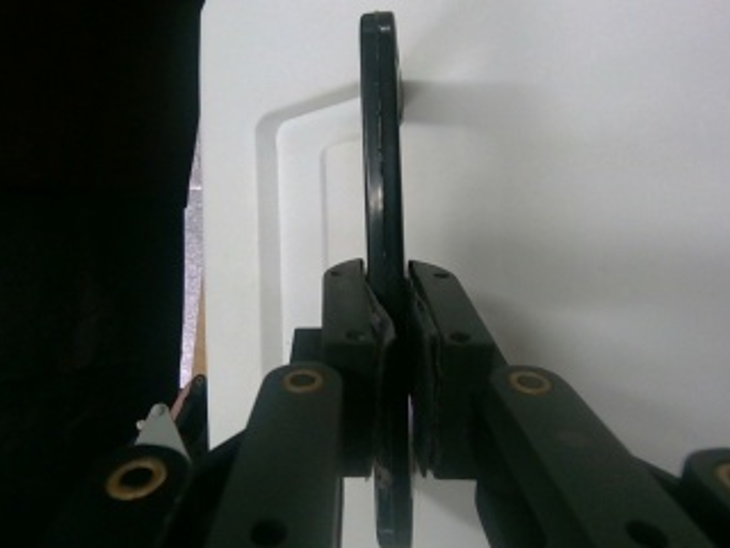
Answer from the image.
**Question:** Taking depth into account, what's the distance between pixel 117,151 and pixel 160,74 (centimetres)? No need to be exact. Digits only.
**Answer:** 18

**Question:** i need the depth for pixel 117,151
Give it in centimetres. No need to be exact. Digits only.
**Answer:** 99

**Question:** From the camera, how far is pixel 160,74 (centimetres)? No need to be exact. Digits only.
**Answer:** 101

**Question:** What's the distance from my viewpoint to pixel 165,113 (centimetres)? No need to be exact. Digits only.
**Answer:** 104

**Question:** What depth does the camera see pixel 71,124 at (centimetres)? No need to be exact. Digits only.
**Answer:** 92

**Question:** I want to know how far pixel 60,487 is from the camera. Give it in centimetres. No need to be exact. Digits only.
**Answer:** 98

